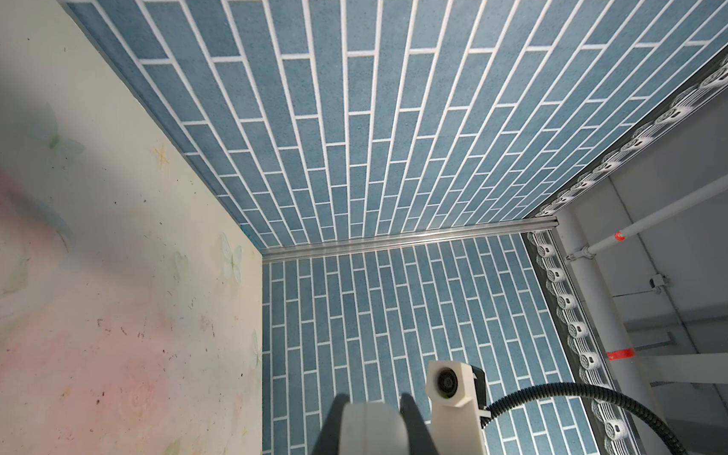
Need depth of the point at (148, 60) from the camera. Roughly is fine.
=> Depth: 35 centimetres.
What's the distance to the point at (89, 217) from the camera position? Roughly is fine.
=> Roughly 27 centimetres.
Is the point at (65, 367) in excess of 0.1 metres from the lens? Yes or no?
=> yes
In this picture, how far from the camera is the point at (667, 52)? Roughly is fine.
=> Around 42 centimetres.
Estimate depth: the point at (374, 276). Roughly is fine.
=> 86 centimetres.
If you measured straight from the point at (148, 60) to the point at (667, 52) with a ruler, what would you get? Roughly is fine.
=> Best guess: 70 centimetres.
